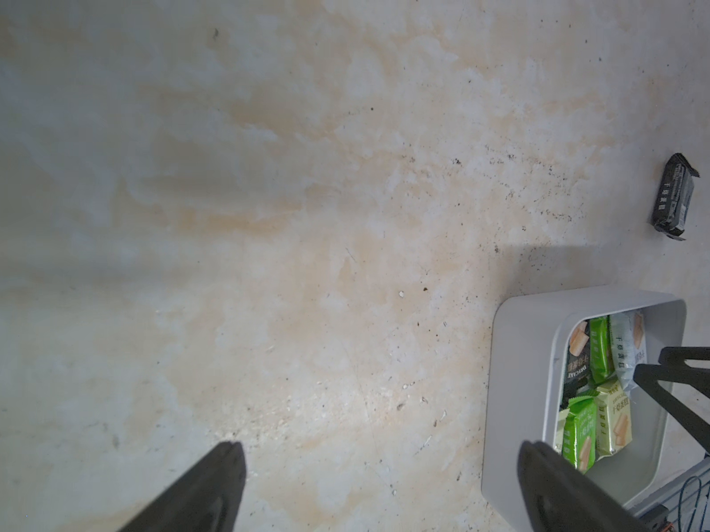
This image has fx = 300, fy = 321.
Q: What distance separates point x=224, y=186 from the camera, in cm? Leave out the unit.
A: 15.2
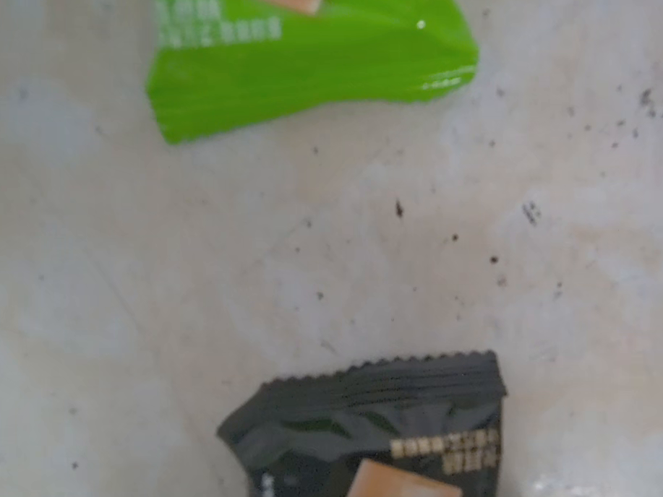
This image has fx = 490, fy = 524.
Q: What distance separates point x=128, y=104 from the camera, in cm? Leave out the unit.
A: 8.8
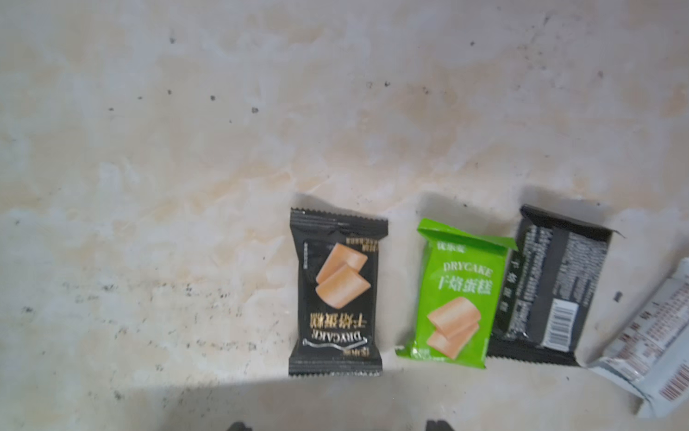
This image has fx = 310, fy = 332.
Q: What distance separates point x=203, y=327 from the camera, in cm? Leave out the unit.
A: 18.3
